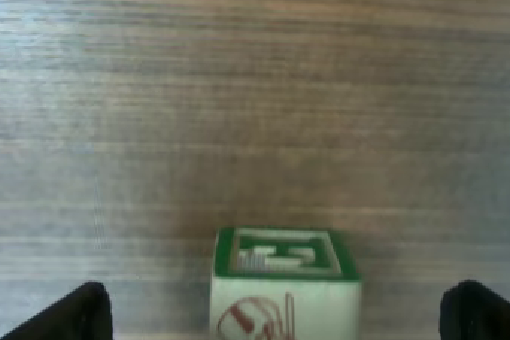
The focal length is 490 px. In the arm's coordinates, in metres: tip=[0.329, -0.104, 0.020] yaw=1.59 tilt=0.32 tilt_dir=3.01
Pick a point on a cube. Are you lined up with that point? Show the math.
Cube: at (287, 279)
Where the gripper would land: (282, 308)
Gap right in the picture ≈ 0.001 m
Gap up in the picture ≈ 0.007 m
Picture right, in the arm's axes = (cos(yaw), sin(yaw)) = (cos(1.59), sin(1.59)) = (-0.019, 1.000)
Picture up, in the arm's axes = (-sin(yaw), cos(yaw)) = (-1.000, -0.019)
Move = gap right × picture right + gap up × picture up = 0.001 × (-0.019, 1.000) + 0.007 × (-1.000, -0.019) = (-0.007, 0.001) m
Goal = tip + move = (0.329, -0.104) + (-0.007, 0.001) = (0.322, -0.103) m
Distance to move = √((-0.007)² + 0.001²) = 0.007 m
Lined up (within 0.02 m)? 0.007 < 0.02, so yes
